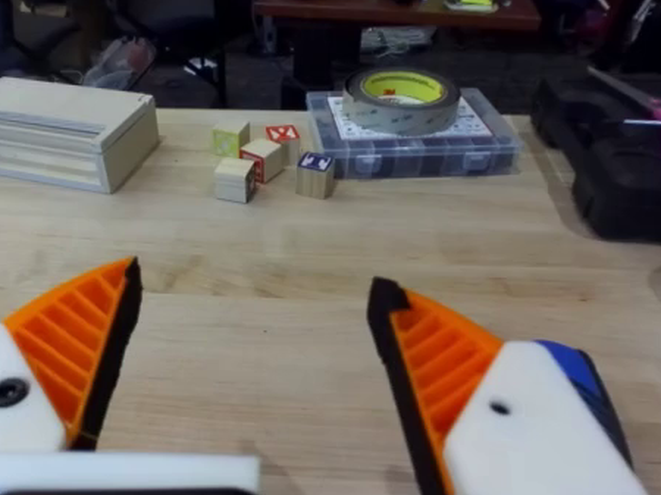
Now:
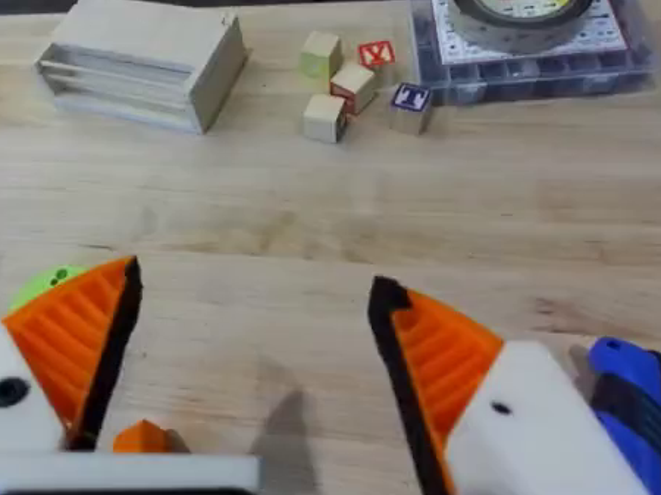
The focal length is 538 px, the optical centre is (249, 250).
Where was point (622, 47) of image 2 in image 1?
[488, 134]
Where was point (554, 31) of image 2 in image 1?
[433, 114]
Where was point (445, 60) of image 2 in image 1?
[344, 137]
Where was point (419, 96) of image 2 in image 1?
[323, 161]
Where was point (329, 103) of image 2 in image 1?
[240, 163]
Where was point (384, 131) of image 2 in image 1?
[291, 195]
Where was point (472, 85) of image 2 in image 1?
[369, 156]
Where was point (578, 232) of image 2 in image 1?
[480, 271]
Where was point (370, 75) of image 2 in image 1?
[278, 146]
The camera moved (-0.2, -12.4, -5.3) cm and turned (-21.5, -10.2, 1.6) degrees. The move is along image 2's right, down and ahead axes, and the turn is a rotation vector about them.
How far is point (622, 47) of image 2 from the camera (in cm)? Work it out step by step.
Match in image 1: (488, 134)
Lens distortion: small
Corrected for the turn = (488, 134) rotated by (21.5, 10.2, -1.6) degrees = (669, -151)
Disparity in y = -151 - 47 = -198 px
Pixels from centre = -151 - 250 = -401 px
Depth = (focal length * move down - pixels from centre * move ahead) / disparity = (538 * (-12.4) - (-401) * (-5.3)) / (-198) = (-6671.2 - 2125.3) / (-198) = -8796.5 / (-198) = 44.4 cm
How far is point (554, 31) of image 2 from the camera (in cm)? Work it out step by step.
Match in image 1: (433, 114)
Lens distortion: small
Corrected for the turn = (433, 114) rotated by (21.5, 10.2, -1.6) degrees = (594, -173)
Disparity in y = -173 - 31 = -204 px
Pixels from centre = -173 - 250 = -423 px
Depth = (focal length * move down - pixels from centre * move ahead) / disparity = (538 * (-12.4) - (-423) * (-5.3)) / (-204) = (-6671.2 - 2241.9) / (-204) = -8913.1 / (-204) = 43.7 cm
